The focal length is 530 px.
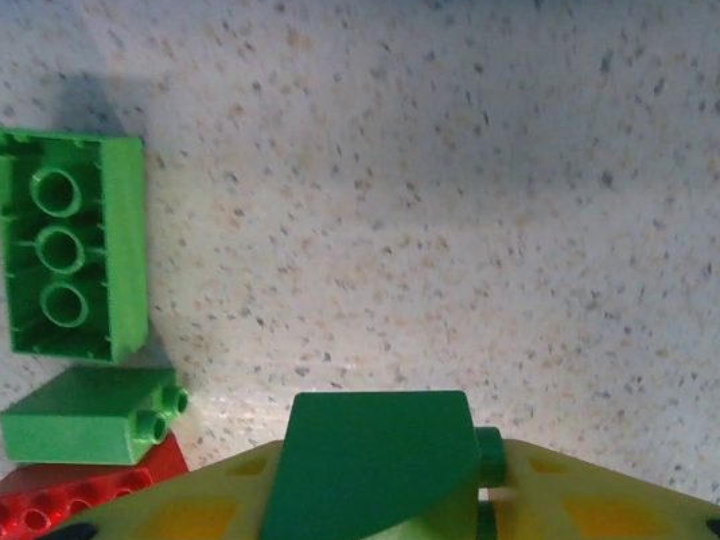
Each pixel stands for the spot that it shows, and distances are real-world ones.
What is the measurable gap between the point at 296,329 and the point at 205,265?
3.5 cm

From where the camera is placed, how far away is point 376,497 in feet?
0.237

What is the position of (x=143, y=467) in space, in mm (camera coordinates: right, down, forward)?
(-68, 62, 167)

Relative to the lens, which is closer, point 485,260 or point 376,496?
point 376,496

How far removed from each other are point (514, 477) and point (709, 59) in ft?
0.426

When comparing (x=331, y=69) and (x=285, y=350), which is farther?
(x=285, y=350)

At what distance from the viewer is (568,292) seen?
15.7cm

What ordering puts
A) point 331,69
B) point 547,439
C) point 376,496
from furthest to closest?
point 547,439, point 331,69, point 376,496

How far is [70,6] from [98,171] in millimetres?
49

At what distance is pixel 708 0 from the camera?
0.439 ft

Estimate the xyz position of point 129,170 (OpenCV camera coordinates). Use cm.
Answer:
(-6.4, -2.8, 15.1)

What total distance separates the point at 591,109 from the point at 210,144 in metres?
0.110

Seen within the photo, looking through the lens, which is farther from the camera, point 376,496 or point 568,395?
point 568,395

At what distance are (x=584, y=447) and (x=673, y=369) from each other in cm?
3.8

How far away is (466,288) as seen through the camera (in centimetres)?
16.0

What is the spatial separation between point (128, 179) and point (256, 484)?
0.107 m

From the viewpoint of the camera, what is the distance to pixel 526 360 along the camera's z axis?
0.164 metres

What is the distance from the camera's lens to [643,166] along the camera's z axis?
0.146 meters

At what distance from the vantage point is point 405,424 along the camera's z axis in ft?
0.282

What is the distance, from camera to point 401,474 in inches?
2.98

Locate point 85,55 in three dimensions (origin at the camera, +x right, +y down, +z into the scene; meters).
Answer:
(-0.079, -0.062, 0.156)

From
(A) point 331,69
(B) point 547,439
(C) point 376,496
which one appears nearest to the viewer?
(C) point 376,496

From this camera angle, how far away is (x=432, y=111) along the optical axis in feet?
0.488
